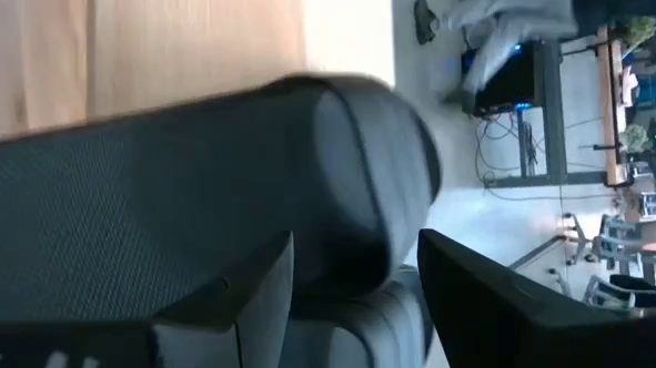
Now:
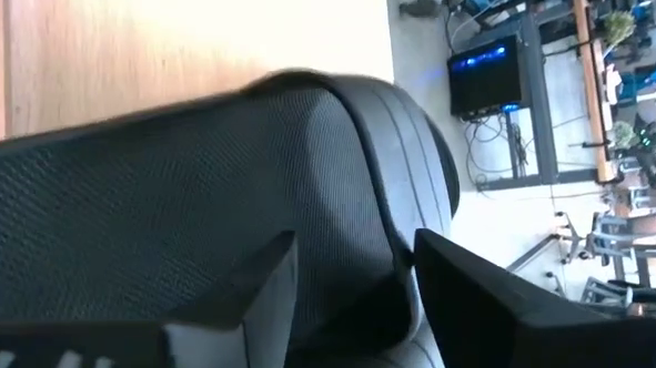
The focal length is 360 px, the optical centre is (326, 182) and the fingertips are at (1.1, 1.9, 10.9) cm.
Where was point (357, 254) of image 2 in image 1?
[351, 227]
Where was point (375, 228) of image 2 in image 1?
[366, 212]
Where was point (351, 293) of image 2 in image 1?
[344, 253]
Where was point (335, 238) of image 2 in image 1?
[333, 215]
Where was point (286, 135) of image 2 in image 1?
[295, 130]
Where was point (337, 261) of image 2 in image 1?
[335, 229]
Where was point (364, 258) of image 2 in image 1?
[356, 231]
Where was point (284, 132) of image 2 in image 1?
[293, 127]
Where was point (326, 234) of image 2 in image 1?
[326, 211]
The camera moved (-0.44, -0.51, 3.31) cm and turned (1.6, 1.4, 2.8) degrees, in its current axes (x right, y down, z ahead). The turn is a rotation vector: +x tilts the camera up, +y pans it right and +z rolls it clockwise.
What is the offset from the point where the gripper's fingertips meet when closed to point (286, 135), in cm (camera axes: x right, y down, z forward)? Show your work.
Same point in image 1: (295, 130)
Lens distortion: small
Corrected for the turn = (295, 130) rotated by (-1.6, -1.4, -2.8) degrees = (284, 142)
Disparity in y = 142 − 135 = 7 px, too small to triangulate
Estimated depth ≈ 12.3 cm
Right of the camera = (x − centre x) × depth / focal length = (286 − 326) × 12.3 / 360 = -1.4 cm
Down from the camera = (y − centre y) × depth / focal length = (135 − 182) × 12.3 / 360 = -1.6 cm
From the fingertips = (right, down, depth) − fingertips = (-1.4, -1.6, 12.3) − (1.1, 1.9, 10.9) = (-2.5, -3.5, 1.4) cm
Is that point where the fingertips would close? no
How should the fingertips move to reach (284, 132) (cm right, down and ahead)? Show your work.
Same point in image 1: (293, 127)
Lens distortion: small
Corrected for the turn = (293, 127) rotated by (-1.6, -1.4, -2.8) degrees = (282, 139)
Disparity in y = 139 − 132 = 7 px, too small to triangulate
Estimated depth ≈ 12.3 cm
Right of the camera = (x − centre x) × depth / focal length = (284 − 326) × 12.3 / 360 = -1.4 cm
Down from the camera = (y − centre y) × depth / focal length = (132 − 182) × 12.3 / 360 = -1.7 cm
From the fingertips = (right, down, depth) − fingertips = (-1.4, -1.7, 12.3) − (1.1, 1.9, 10.9) = (-2.5, -3.6, 1.4) cm
Is that point where the fingertips would close? no
